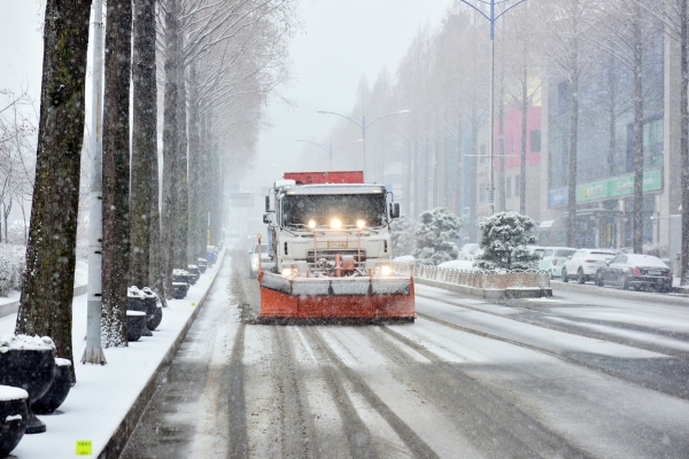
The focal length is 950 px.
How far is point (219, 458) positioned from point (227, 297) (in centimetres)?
2261

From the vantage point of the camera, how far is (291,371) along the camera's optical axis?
1246 centimetres

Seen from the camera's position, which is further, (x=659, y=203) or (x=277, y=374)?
(x=659, y=203)

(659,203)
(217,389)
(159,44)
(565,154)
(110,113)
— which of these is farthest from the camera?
(565,154)

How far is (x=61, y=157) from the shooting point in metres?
9.03

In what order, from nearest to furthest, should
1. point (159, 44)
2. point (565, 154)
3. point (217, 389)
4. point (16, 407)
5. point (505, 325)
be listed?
point (16, 407)
point (217, 389)
point (505, 325)
point (159, 44)
point (565, 154)

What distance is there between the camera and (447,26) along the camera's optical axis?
78.1m

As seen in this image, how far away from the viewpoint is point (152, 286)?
69.7ft

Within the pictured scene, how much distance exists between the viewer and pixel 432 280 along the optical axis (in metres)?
38.8

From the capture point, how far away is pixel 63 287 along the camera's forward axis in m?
9.15

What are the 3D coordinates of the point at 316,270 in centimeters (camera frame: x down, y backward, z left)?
(88, -2047, 61)

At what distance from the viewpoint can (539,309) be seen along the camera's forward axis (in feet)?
81.1

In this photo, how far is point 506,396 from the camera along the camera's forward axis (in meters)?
10.3

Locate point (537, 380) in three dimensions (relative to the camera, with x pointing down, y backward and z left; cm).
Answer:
(183, -1150, -234)

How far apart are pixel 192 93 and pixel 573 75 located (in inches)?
804

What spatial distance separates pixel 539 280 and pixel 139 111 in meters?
16.7

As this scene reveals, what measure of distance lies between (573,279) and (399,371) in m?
29.7

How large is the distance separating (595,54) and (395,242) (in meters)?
17.6

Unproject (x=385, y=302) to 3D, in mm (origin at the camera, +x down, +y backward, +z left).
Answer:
(1517, -19781, -848)

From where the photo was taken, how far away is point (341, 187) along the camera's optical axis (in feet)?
70.4

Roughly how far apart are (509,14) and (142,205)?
4831 cm

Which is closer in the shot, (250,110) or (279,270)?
(279,270)

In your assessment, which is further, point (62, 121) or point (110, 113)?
point (110, 113)
